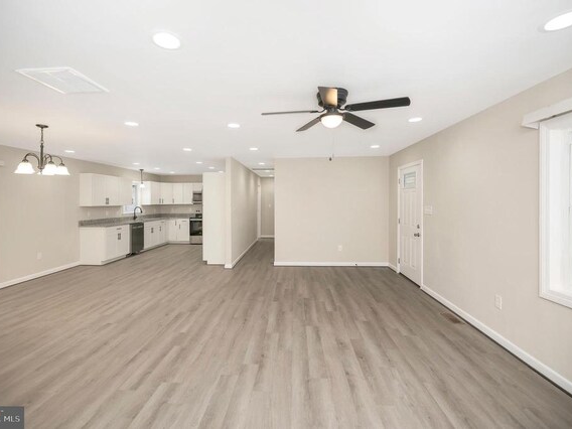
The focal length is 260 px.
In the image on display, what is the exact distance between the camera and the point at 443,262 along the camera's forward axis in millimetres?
3901

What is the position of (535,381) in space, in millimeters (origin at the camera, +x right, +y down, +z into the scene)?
(2075, 1393, 2259)

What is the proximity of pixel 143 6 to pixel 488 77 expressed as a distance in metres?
2.64

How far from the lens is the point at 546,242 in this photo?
235 cm

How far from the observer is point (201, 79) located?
7.23 ft

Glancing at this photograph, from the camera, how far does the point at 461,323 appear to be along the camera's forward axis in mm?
3296

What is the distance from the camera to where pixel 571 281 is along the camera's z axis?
2.30 m

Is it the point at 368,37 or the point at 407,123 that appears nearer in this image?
the point at 368,37

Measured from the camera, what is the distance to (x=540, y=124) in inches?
93.4

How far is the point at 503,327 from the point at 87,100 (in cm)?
490

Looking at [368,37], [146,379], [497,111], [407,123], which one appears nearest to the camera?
[368,37]

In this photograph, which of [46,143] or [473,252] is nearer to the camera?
[473,252]

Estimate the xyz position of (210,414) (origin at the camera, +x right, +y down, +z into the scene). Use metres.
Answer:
(-0.53, 1.40, 1.81)

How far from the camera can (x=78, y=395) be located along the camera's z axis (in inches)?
76.6

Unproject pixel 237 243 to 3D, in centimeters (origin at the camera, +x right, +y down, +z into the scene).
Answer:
(-126, 72, 654)

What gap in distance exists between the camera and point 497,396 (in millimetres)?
2068

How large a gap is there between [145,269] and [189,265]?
96cm

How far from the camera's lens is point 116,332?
290cm

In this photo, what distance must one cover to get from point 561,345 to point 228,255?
5.23 meters

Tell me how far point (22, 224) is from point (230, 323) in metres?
4.68

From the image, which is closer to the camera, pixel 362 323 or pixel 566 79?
pixel 566 79

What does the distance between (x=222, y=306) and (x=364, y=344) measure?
1.99m

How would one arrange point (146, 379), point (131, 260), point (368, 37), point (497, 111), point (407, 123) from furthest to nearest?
point (131, 260) > point (407, 123) > point (497, 111) > point (146, 379) > point (368, 37)
